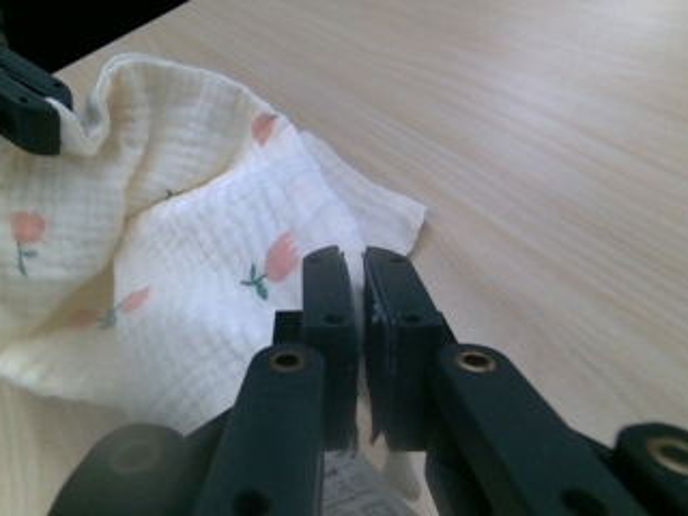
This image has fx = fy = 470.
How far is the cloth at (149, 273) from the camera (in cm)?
20.0
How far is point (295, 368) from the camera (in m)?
0.07
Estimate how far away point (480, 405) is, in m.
0.06
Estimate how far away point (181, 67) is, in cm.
20.0
